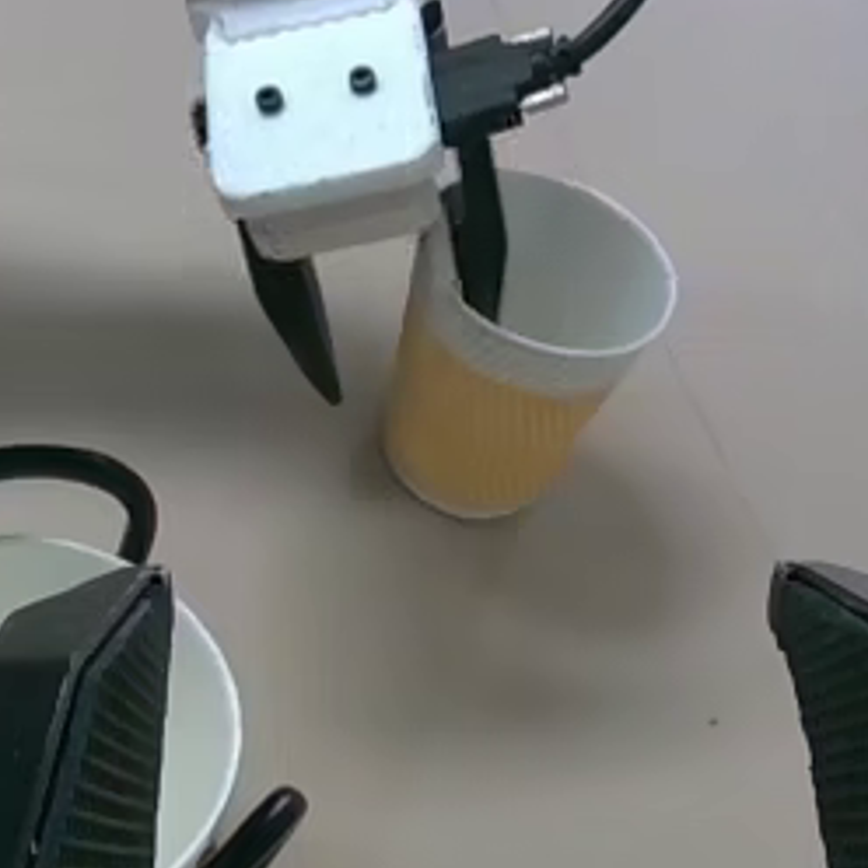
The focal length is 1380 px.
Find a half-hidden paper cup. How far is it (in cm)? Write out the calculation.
Position in the image: (495, 404)
Edges: (402, 483), (603, 197)
Apparent size = √((603 - 402)² + (483 - 197)²) = 350 px
True size ≈ 10.0 cm
Depth = focal length · true size / apparent size = 1380 · 10.0 / 350 = 39.4 cm
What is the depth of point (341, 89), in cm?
28.6
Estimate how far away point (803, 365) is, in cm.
49.5
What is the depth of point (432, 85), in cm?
29.0
